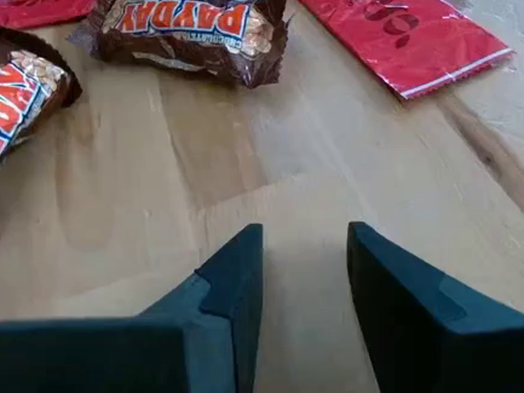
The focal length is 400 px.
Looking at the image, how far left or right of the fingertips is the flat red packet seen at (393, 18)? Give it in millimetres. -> 36 millimetres right
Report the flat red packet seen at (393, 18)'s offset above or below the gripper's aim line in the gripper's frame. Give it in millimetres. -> 59 millimetres up
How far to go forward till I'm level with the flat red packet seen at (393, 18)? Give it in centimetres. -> About 7.2 centimetres
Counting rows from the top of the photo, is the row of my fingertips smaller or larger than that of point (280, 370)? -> Smaller
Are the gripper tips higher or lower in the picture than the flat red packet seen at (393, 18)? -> Lower
